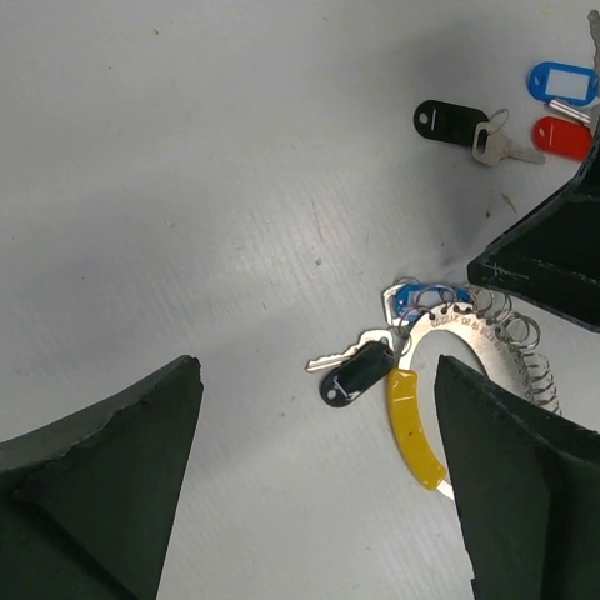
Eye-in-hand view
Versus the black tag at [439, 121], is the blue tag at [553, 80] further right or further left in the image? Format: JSON
=> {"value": "right"}
Toward the black tag at [439, 121]: must the red tag at [556, 136] shift left or right in the frame? Format: JSON
=> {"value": "left"}
Is the black tag at [439, 121] narrow enough to grasp if the fingers open to 2 in? Format: JSON
=> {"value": true}
Is the width of the blue tag at [553, 80] small enough for fingers that open to 0.3 in? Format: JSON
=> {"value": false}
